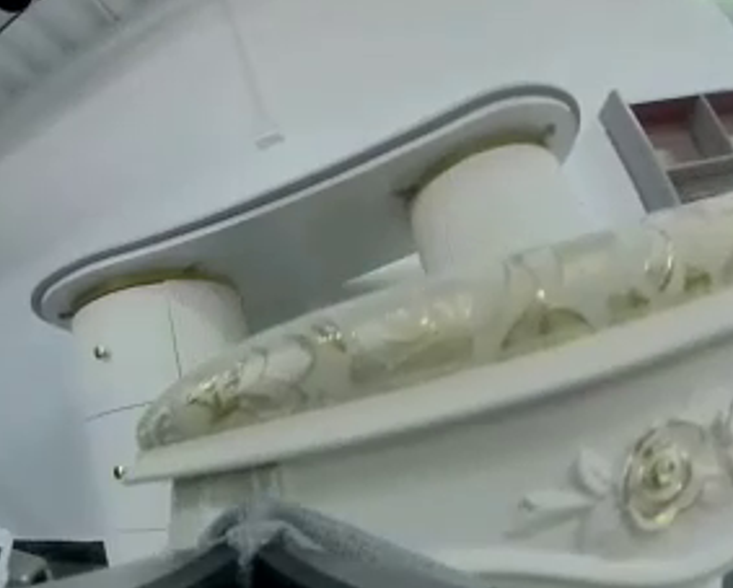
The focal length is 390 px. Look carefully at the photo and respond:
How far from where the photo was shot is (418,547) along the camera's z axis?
0.326 ft

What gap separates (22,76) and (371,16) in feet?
6.861

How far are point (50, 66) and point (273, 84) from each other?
5.390ft

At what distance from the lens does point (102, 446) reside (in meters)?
0.553

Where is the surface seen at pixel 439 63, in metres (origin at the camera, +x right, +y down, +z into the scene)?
(0.280, -0.793, 1.327)

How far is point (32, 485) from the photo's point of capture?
105.6cm

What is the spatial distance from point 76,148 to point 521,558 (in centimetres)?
208.7

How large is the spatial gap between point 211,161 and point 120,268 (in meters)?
0.846

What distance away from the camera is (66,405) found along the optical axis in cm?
113.5

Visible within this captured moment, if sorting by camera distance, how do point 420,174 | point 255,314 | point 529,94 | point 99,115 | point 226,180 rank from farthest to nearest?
point 99,115, point 226,180, point 255,314, point 420,174, point 529,94

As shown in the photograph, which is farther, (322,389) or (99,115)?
(99,115)

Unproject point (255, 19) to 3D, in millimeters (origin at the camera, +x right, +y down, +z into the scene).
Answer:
(-406, -1210, 1509)

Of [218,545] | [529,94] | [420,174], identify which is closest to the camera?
[218,545]

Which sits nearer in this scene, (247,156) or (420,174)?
(420,174)

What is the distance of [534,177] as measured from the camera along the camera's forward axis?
0.606 meters

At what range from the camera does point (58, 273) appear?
0.576m

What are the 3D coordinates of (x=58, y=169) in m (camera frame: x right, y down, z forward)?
(-1.401, -0.654, 1.453)

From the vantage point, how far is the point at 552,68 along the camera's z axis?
1.284 meters

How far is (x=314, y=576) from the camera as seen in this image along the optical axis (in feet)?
0.253

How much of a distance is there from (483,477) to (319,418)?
4.9 cm

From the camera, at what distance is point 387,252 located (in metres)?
0.968

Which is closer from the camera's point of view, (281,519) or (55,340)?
(281,519)
